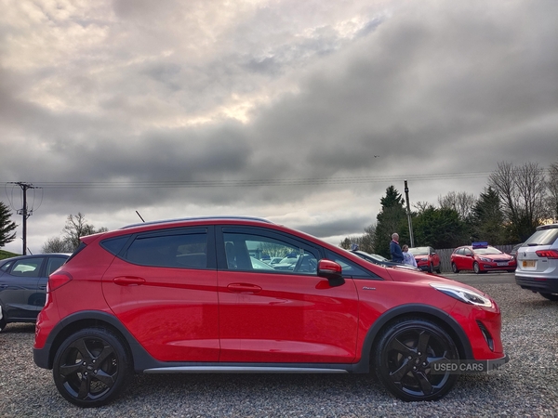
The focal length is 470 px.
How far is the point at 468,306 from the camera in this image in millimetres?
4125

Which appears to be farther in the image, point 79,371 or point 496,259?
point 496,259

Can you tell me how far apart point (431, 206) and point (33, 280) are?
50.5 meters

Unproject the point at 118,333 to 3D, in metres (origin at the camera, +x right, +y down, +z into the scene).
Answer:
(-1.48, 1.14, 4.34)

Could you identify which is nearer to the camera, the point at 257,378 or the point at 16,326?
the point at 257,378

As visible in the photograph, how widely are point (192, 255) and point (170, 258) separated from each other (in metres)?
0.21

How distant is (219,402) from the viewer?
4250 millimetres

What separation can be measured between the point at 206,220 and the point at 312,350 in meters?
1.58

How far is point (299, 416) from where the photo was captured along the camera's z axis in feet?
12.5

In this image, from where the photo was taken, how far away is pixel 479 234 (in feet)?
140

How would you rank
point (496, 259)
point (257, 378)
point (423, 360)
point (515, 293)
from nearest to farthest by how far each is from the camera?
point (423, 360), point (257, 378), point (515, 293), point (496, 259)

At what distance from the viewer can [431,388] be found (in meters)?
4.04

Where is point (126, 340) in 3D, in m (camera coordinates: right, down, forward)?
(-1.41, 1.21, 4.33)

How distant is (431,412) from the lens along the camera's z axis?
3.78 m

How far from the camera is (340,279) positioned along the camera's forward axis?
420cm

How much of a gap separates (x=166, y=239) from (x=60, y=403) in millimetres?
1821

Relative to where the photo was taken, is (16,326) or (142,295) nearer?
(142,295)

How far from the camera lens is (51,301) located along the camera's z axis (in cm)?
443

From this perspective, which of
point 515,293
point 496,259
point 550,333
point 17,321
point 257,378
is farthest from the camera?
point 496,259

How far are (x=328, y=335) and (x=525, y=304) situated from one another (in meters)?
8.36

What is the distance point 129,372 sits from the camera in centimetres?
429

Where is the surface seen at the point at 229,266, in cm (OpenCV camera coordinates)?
(-46, 53, 434)

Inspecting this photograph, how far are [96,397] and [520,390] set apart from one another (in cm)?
385
